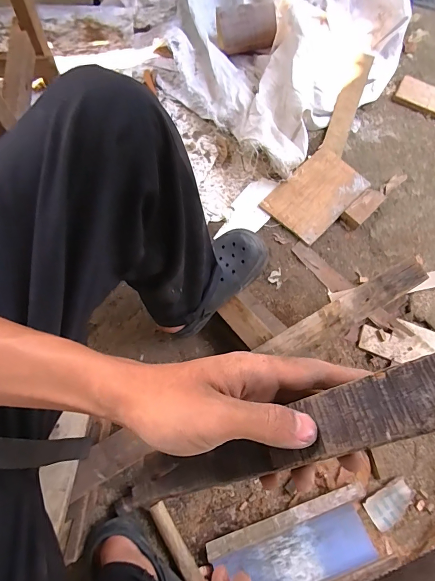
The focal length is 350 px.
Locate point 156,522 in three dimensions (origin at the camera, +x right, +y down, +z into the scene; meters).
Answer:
(-0.110, 0.421, 0.648)

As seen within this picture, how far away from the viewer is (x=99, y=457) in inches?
23.52

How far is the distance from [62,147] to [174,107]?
32.63 inches

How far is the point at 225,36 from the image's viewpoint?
1.03 m

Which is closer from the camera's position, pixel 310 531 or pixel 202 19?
pixel 310 531

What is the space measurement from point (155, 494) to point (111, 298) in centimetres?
60.9

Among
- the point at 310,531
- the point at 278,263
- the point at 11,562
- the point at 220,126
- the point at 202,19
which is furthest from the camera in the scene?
the point at 202,19

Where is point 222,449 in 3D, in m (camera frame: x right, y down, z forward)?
(0.004, 0.107, 0.239)

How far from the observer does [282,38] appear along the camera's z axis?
3.117 ft

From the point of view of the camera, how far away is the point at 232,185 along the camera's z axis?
92.0 cm

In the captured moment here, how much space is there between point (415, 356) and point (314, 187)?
0.48 meters

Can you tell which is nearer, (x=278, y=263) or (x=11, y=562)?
(x=11, y=562)

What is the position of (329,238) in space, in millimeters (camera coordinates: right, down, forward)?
(290, -136, 885)

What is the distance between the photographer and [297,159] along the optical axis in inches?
33.56

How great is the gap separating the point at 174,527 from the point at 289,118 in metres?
0.94

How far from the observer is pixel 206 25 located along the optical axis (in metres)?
1.07

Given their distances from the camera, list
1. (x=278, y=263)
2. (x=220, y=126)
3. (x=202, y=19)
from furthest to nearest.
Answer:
1. (x=202, y=19)
2. (x=220, y=126)
3. (x=278, y=263)

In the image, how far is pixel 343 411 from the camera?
0.20m

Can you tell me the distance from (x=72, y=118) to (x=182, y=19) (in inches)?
42.05

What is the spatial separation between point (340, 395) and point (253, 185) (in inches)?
31.23

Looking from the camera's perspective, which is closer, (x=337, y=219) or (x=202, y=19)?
(x=337, y=219)

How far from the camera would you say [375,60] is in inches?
41.99

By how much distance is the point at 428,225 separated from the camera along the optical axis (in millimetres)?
892
